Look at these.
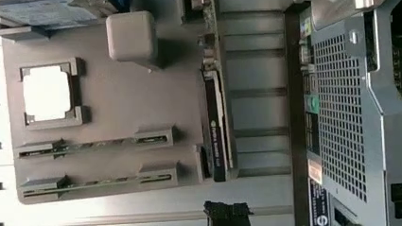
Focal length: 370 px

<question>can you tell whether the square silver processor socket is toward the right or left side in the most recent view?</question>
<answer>left</answer>
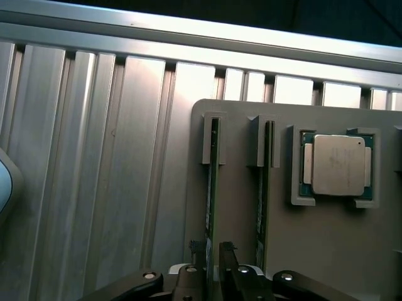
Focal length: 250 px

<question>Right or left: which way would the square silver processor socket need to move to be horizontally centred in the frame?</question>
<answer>left</answer>
